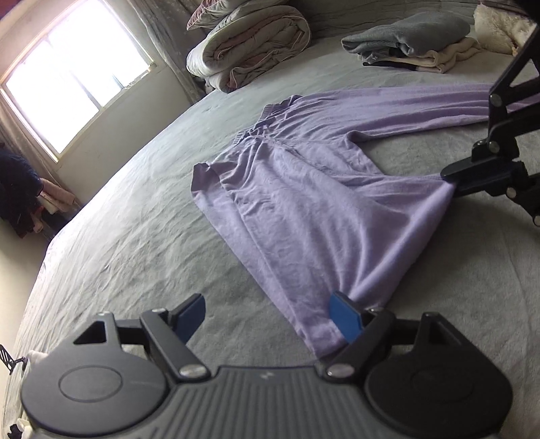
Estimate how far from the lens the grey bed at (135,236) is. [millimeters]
Roughly 398 mm from the viewpoint.
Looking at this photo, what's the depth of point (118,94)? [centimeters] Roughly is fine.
Somewhere near 184 cm.
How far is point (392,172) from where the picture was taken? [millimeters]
I'd estimate 190 mm.
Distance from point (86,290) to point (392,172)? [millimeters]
approx 515 mm
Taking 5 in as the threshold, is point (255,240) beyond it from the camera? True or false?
True
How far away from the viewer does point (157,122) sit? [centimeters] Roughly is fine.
I'd say 208 cm.
